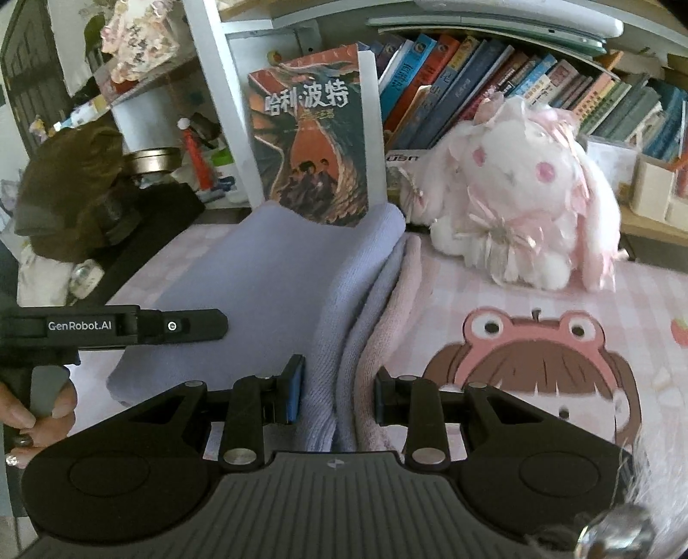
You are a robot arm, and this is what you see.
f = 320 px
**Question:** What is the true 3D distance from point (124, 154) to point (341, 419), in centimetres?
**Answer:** 64.3 cm.

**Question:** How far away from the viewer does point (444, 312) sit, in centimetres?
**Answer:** 28.0 cm.

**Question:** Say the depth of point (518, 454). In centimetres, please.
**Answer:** 5.1 cm.

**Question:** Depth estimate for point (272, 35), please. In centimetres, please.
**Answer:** 42.9 cm.

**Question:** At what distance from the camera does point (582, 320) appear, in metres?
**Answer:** 0.230 m.

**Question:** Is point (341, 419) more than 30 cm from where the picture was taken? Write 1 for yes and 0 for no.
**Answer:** 0

